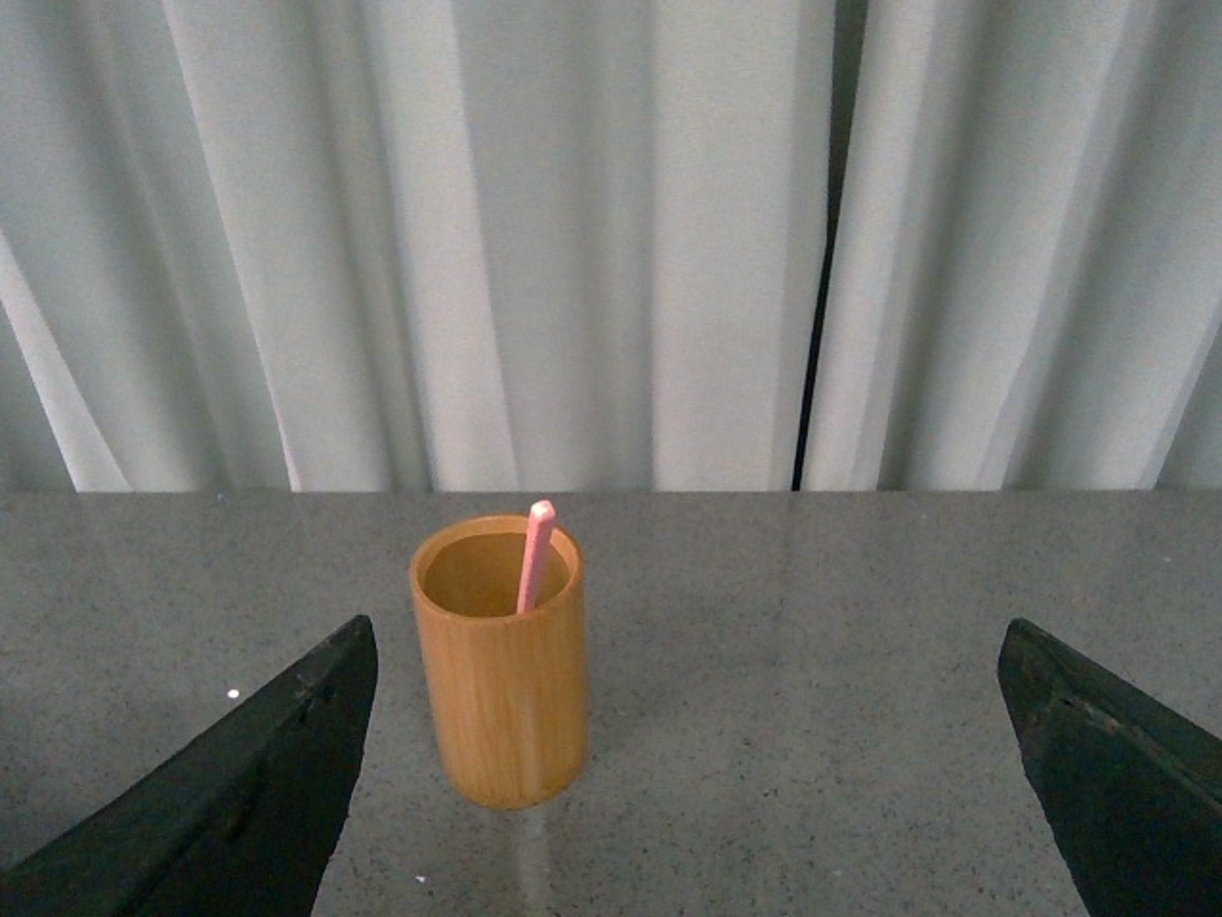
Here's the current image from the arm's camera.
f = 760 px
How broad is the orange-brown holder?
0.076 m

Please estimate the real-world length of the orange-brown holder, taking its longest visible dimension.
0.151 m

Ranking the orange-brown holder and the chopstick by distance from the camera, which comes out farther?
the orange-brown holder

Quick check: how far is the orange-brown holder at x=503, y=669 from the chopstick at x=533, y=553?
0.082 m

